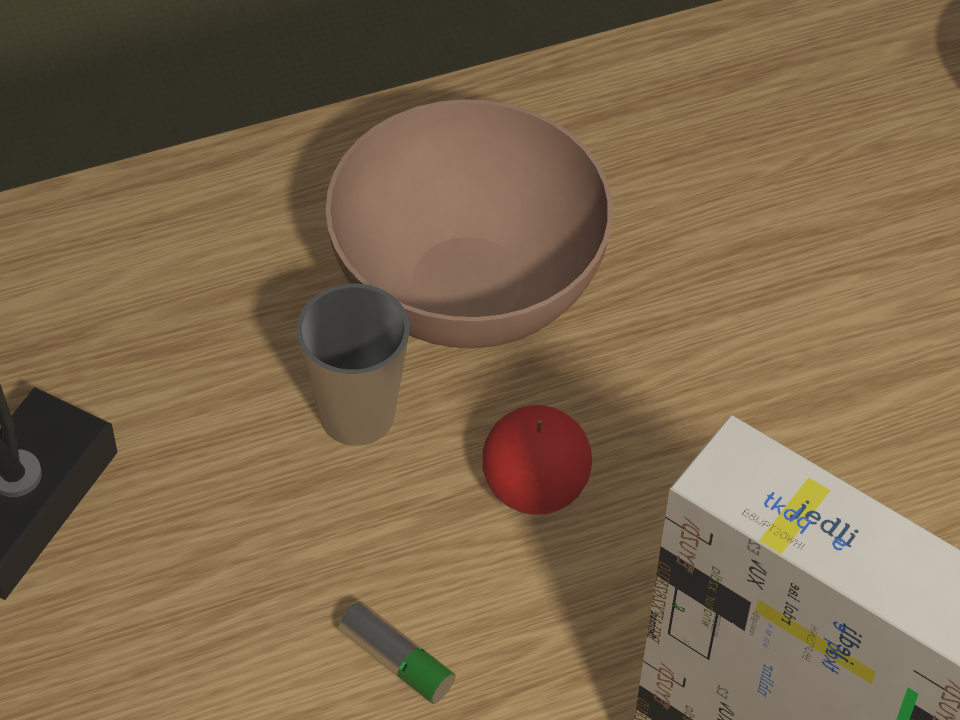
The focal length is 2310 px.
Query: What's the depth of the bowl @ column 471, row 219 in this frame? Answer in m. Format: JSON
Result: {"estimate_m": 1.48}
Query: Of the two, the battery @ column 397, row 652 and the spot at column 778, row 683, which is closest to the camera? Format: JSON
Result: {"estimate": "spot at column 778, row 683"}
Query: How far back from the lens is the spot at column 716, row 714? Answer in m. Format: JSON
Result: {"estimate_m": 1.16}
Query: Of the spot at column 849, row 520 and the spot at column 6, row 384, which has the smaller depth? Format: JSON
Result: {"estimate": "spot at column 849, row 520"}
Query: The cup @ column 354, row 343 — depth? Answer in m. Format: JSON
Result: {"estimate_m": 1.38}
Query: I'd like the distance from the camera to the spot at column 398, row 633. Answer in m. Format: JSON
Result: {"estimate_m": 1.29}
